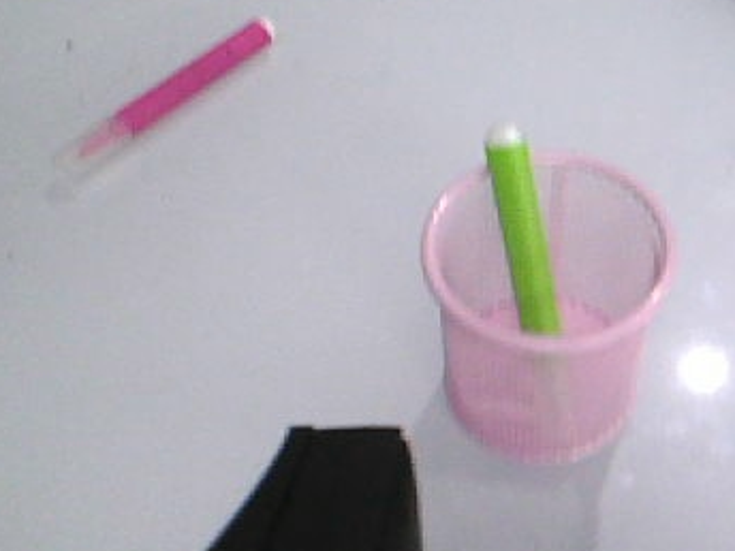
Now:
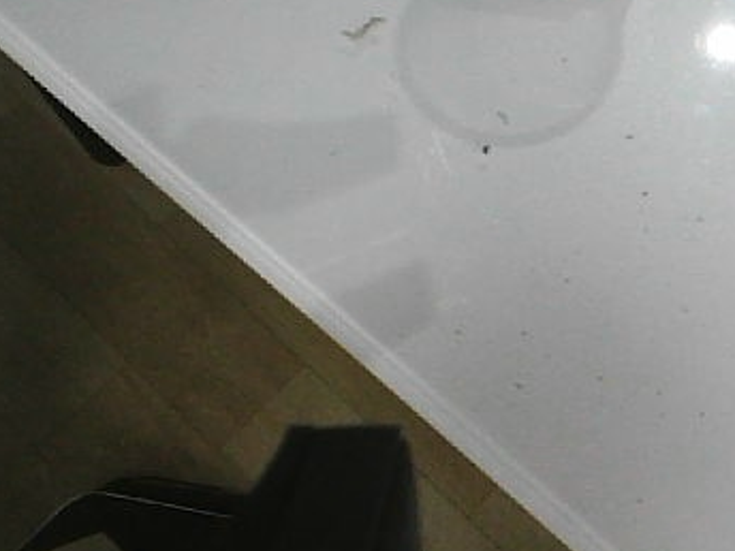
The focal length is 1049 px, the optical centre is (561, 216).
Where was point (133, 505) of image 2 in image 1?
out of view
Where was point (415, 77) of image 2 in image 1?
out of view
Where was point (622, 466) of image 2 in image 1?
out of view
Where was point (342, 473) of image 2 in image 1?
on the gripper
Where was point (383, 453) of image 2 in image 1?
on the gripper
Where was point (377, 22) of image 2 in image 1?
hidden
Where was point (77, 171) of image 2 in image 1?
hidden
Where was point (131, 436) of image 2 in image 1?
out of view
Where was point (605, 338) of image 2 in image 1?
out of view
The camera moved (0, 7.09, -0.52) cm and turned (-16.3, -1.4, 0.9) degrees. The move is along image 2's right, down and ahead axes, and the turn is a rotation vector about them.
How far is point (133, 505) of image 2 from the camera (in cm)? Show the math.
Match in image 1: out of view, so can't triangulate
Estimated depth ≈ 100.2 cm
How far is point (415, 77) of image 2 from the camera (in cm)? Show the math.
Match in image 1: out of view, so can't triangulate
Estimated depth ≈ 42.7 cm
